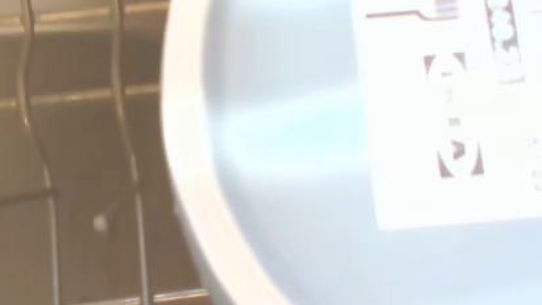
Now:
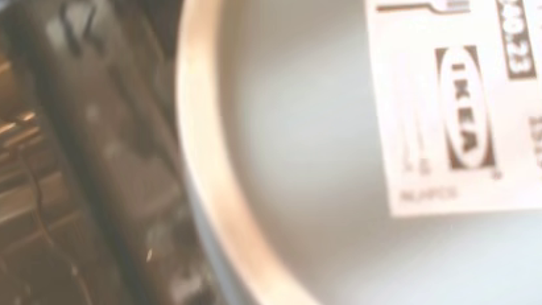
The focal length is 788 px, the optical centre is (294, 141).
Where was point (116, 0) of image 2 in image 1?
out of view
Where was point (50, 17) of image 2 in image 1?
out of view
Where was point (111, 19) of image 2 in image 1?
out of view
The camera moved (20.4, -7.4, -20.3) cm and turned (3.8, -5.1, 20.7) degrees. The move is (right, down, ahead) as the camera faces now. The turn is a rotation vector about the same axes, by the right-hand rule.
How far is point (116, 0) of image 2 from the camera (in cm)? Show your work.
In image 1: out of view, so can't triangulate
Depth by eye ≈ 29.0 cm
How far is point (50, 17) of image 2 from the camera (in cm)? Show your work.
In image 1: out of view, so can't triangulate
Depth by eye ≈ 29.6 cm
